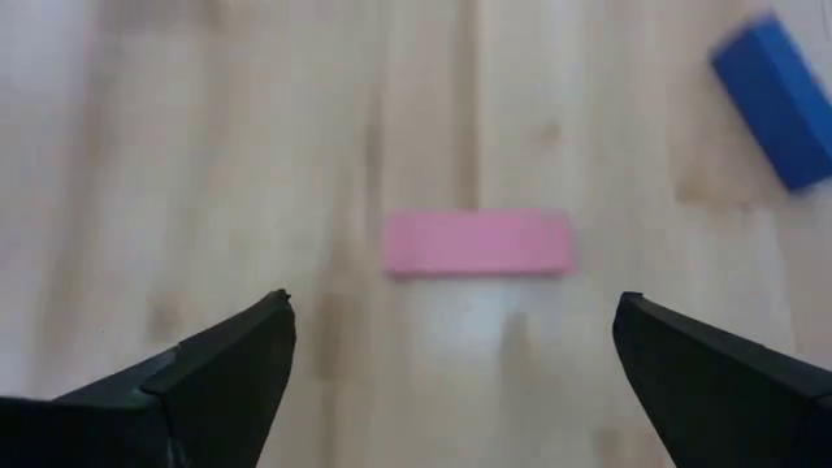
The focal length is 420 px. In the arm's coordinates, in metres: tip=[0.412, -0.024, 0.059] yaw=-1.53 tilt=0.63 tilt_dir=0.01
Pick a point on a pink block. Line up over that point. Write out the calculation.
Pink block: at (507, 241)
Going straight down, the gripper lands at: (442, 327)
Offset right in the image ≈ 0.024 m
Offset up in the image ≈ 0.032 m
Image right, in the arm's axes = (cos(yaw), sin(yaw)) = (cos(-1.53), sin(-1.53)) = (0.041, -0.999)
Image up, in the arm's axes = (-sin(yaw), cos(yaw)) = (0.999, 0.041)
Move = offset right * image right + offset up * image up = 0.024 * (0.041, -0.999) + 0.032 * (0.999, 0.041) = (0.033, -0.023) m
Target = tip + move = (0.412, -0.024) + (0.033, -0.023) = (0.445, -0.047) m
Distance to move = sqrt(0.033^2 + (-0.023)^2) = 0.040 m
Already lined up (within 0.02 m)? 0.040 >= 0.02, so no
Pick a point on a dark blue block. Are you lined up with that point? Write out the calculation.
Dark blue block: at (772, 86)
Going straight down, the gripper lands at: (442, 327)
Offset right in the image ≈ 0.140 m
Offset up in the image ≈ 0.098 m
Image right, in the arm's axes = (cos(yaw), sin(yaw)) = (cos(-1.53), sin(-1.53)) = (0.041, -0.999)
Image up, in the arm's axes = (-sin(yaw), cos(yaw)) = (0.999, 0.041)
Move = offset right * image right + offset up * image up = 0.140 * (0.041, -0.999) + 0.098 * (0.999, 0.041) = (0.104, -0.136) m
Target = tip + move = (0.412, -0.024) + (0.104, -0.136) = (0.516, -0.160) m
Distance to move = sqrt(0.104^2 + (-0.136)^2) = 0.171 m
Lined up (within 0.02 m)? 0.171 >= 0.02, so no
